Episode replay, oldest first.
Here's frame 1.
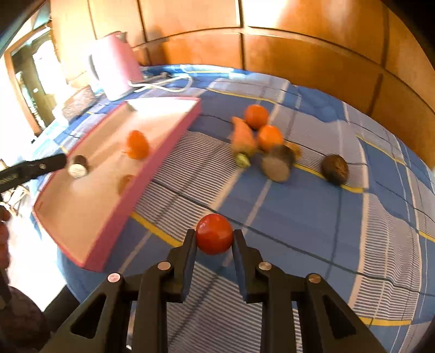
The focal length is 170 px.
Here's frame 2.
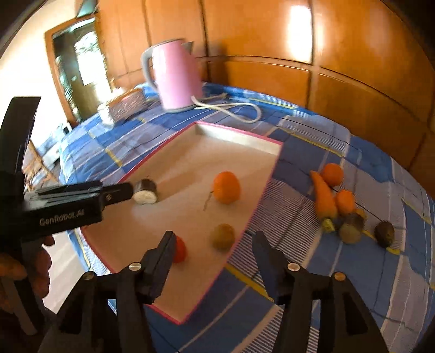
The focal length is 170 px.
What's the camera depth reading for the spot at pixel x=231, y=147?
30.9 centimetres

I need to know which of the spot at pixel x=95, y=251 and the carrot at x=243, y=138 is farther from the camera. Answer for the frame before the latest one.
the carrot at x=243, y=138

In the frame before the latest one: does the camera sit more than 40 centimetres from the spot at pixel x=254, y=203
no

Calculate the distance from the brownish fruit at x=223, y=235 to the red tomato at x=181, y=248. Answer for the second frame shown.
4.7 centimetres

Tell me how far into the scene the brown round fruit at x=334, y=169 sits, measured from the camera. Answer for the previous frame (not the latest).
16.5 centimetres

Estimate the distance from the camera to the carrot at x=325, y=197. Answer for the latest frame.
19.6 centimetres

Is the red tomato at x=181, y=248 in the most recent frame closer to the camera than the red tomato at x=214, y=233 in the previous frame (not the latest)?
no

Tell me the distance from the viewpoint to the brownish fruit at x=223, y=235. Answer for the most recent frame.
17.0 centimetres

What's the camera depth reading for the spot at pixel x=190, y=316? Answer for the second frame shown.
13.2 centimetres

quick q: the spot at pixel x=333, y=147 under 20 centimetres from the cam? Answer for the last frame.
no

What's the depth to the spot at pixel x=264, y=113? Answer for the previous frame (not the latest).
22.8 centimetres

